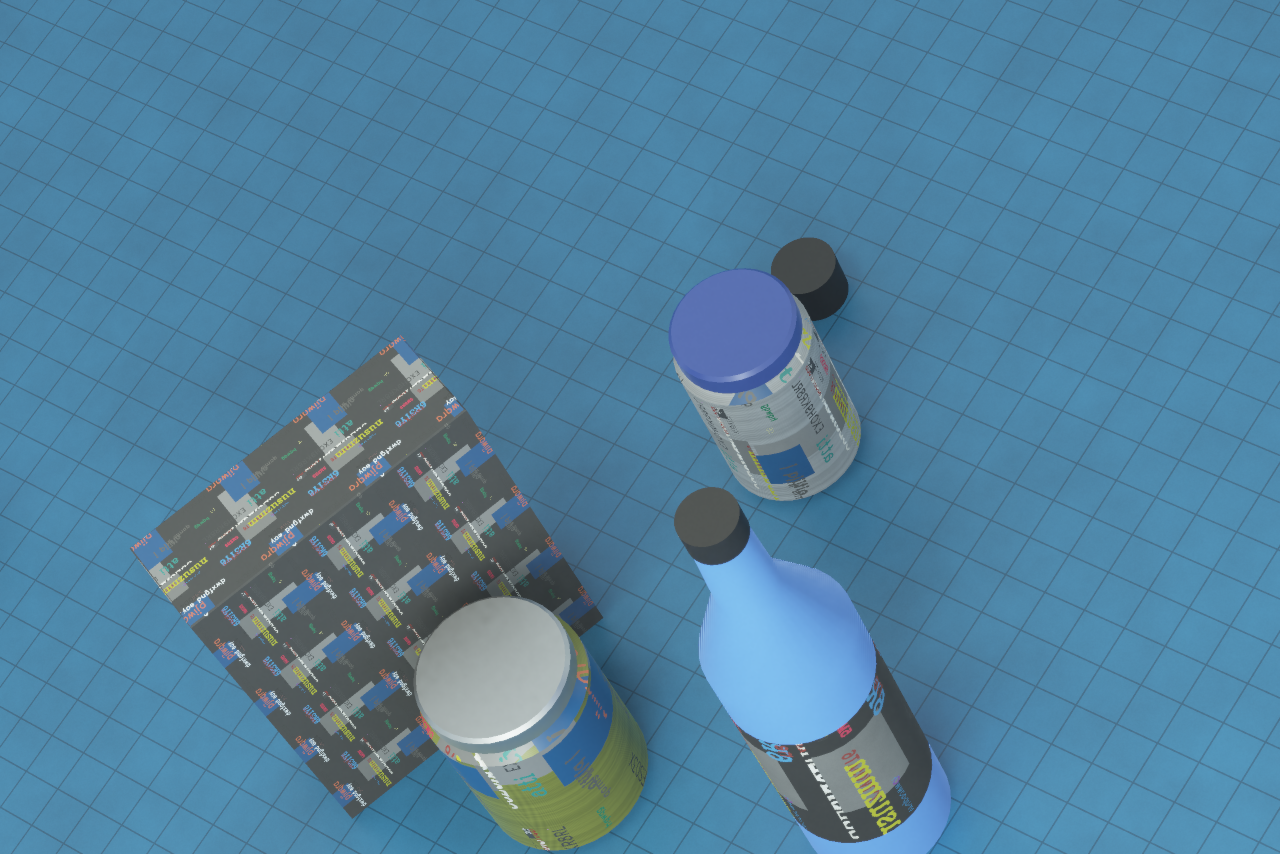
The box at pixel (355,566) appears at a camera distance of 195 centimeters.
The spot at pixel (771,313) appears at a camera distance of 201 centimeters.
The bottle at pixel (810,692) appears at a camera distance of 182 centimeters.
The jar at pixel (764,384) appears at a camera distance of 201 centimeters.
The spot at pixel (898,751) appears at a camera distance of 191 centimeters.
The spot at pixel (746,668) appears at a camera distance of 182 centimeters.
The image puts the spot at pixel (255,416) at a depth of 224 centimeters.
